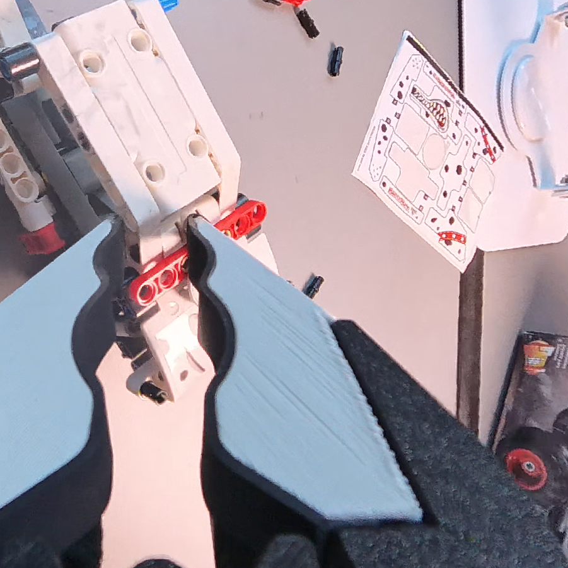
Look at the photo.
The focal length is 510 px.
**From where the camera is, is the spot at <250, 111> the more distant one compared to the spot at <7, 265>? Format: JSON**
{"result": true}

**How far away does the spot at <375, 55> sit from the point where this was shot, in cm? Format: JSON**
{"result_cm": 33.3}

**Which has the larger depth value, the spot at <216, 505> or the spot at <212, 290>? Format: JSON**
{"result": "spot at <212, 290>"}

